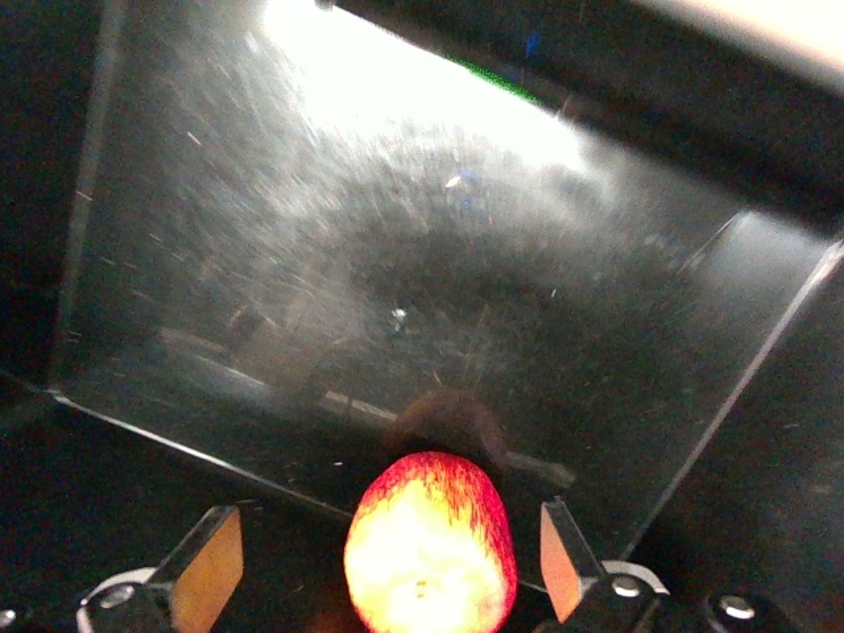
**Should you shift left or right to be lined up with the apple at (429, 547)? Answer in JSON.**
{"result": "right"}

